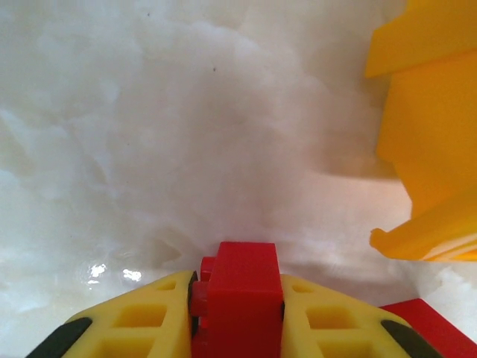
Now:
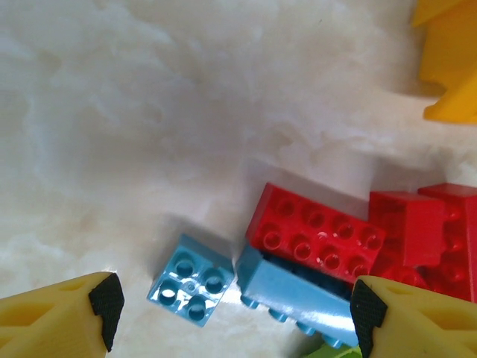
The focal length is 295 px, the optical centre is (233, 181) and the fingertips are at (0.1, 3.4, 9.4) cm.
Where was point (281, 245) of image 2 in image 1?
out of view
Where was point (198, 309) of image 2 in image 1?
out of view
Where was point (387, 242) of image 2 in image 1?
out of view
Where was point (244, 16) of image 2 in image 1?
[87, 66]
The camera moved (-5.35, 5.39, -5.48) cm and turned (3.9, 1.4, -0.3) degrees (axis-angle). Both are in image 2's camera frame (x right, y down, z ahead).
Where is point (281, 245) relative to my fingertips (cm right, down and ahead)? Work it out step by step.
Same point in image 1: out of view, so can't triangulate
Depth ≈ 14.1 cm
Right of the camera = (x - centre x) * depth / focal length = (281 - 233) * 14.1 / 295 = 2.3 cm
Down from the camera = (y - centre y) * depth / focal length = (245 - 181) * 14.1 / 295 = 3.1 cm
From the fingertips = (right, down, depth) - fingertips = (2.3, 3.1, 14.1) - (0.1, 3.4, 9.4) = (2.2, -0.3, 4.7) cm
Between the fingers? no
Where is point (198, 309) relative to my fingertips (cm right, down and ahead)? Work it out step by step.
Same point in image 1: out of view, so can't triangulate
Depth ≈ 14.2 cm
Right of the camera = (x - centre x) * depth / focal length = (198 - 233) * 14.2 / 295 = -1.7 cm
Down from the camera = (y - centre y) * depth / focal length = (309 - 181) * 14.2 / 295 = 6.2 cm
From the fingertips = (right, down, depth) - fingertips = (-1.7, 6.2, 14.2) - (0.1, 3.4, 9.4) = (-1.8, 2.8, 4.8) cm
Between the fingers? no
